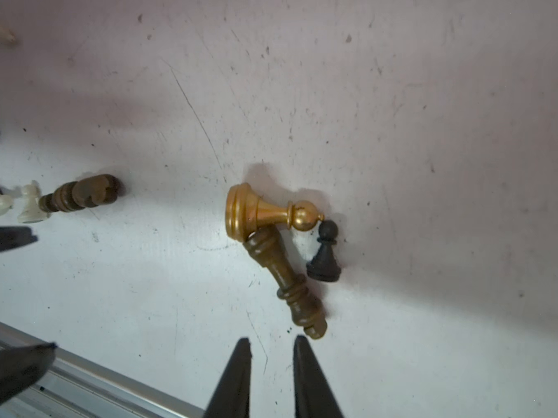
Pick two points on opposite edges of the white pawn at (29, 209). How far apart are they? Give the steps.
Actual span ≈ 2.4 cm
Opposite edges: (21, 189), (34, 222)
Span in the image = √((34 − 21)² + (222 − 189)²) = 35 px
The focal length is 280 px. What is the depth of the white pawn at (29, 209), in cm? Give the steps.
Depth = focal length × actual span ÷ span in the image = 280 × 2.4 ÷ 35 = 19.2 cm
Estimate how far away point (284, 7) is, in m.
0.116
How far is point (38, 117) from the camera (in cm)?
18.0
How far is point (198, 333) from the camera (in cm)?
17.4
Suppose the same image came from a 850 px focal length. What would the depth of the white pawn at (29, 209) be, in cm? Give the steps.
Depth = focal length × actual span ÷ span in the image = 850 × 2.4 ÷ 35 = 58.3 cm
